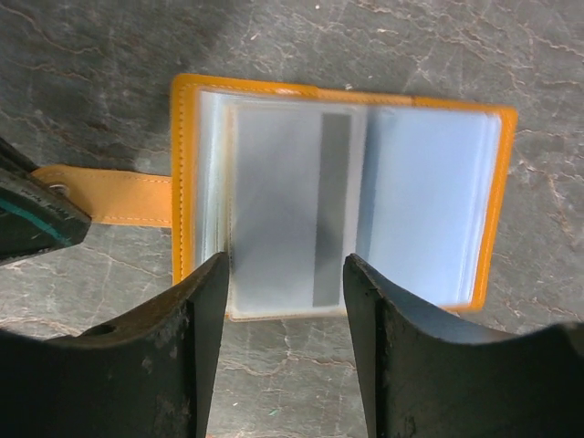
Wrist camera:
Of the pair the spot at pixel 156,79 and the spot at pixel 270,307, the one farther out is the spot at pixel 270,307.
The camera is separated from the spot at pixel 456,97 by 166 millimetres.
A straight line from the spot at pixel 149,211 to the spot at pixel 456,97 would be 148 millimetres long.
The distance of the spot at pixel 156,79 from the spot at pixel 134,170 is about 37 millimetres.
